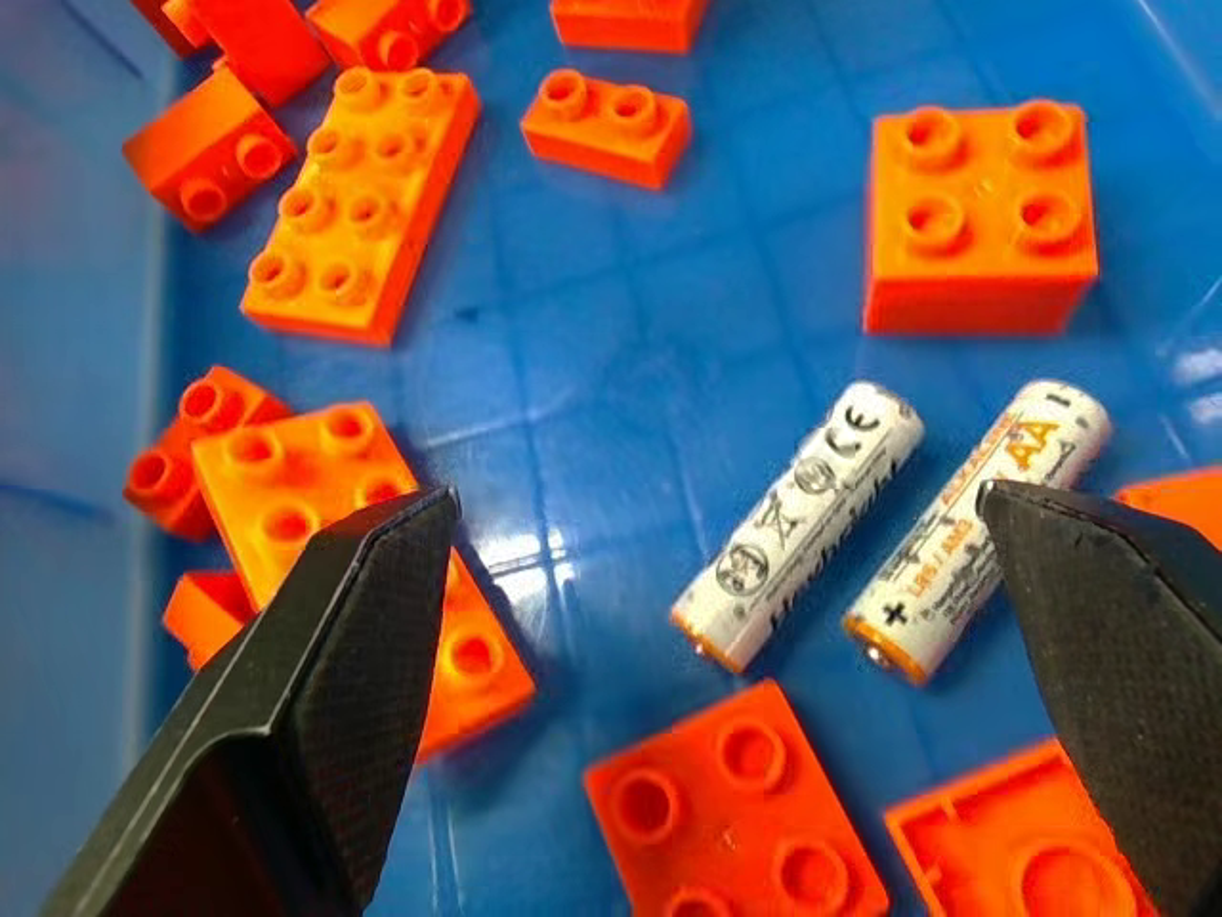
Input: How far does the battery at pixel (739, 597) extend at its longest? I need it in cm. Tell me briefly.
Output: around 5.1 cm
Input: how wide would u say the battery at pixel (739, 597) is
I need it in cm. Tell me briefly.
Output: Looks like 1.4 cm.
Input: What distance separates the battery at pixel (739, 597) from the camera? I need it in cm. Tell me briefly.
Output: Maybe 11.6 cm.
